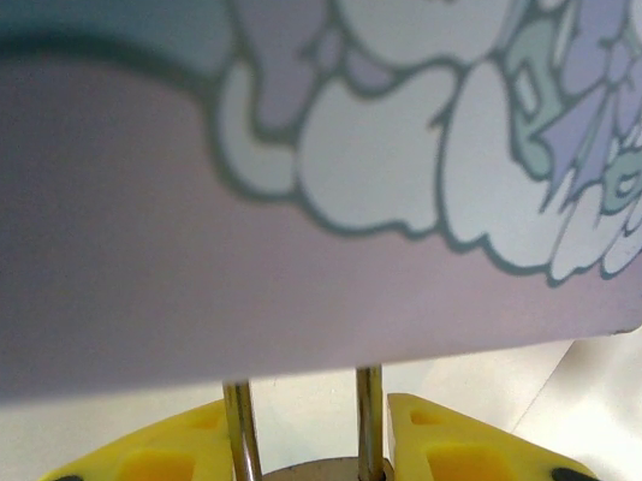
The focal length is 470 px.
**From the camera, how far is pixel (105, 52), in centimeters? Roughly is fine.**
I'd say 4 cm.

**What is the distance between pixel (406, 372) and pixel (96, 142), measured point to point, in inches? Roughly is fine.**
About 8 in, straight-line.

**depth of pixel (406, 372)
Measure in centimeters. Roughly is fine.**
Maybe 22 cm.

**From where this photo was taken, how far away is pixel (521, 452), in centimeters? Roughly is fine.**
The depth is 7 cm.

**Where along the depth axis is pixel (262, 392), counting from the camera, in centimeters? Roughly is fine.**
16 cm from the camera.

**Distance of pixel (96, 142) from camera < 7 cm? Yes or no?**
yes

